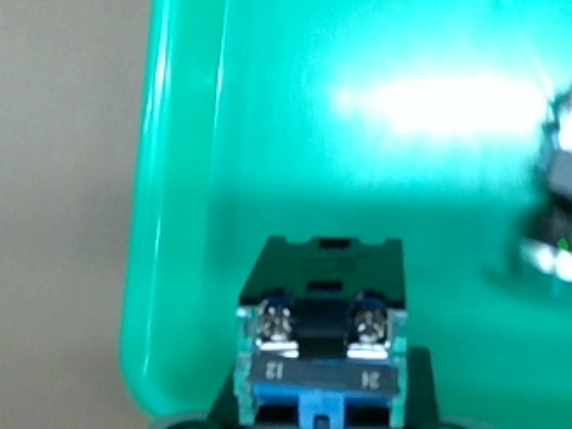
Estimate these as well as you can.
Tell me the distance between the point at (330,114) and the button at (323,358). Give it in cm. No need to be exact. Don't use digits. fifteen centimetres
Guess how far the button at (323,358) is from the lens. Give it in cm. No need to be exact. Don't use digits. twelve centimetres
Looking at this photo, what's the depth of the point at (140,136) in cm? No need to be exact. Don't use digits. twenty-five centimetres
